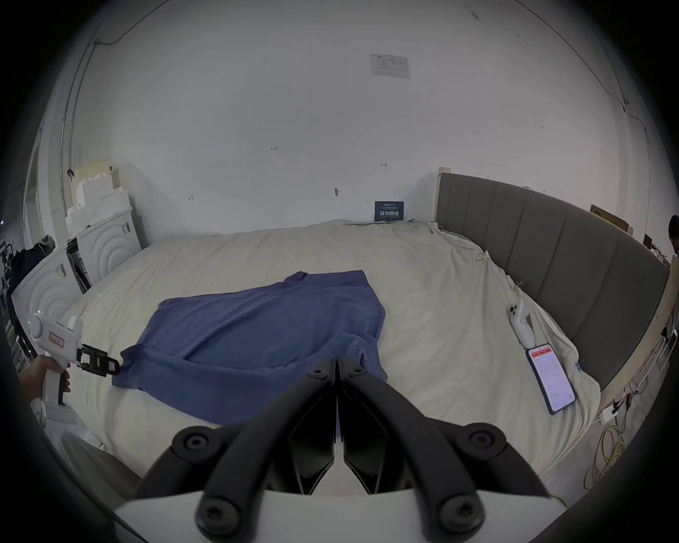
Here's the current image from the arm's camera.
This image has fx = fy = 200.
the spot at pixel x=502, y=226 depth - 50.9 cm
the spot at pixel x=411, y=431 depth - 4.6 cm
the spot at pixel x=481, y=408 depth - 22.3 cm
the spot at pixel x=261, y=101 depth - 80.3 cm
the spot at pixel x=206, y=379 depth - 28.9 cm
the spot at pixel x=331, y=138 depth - 94.0 cm
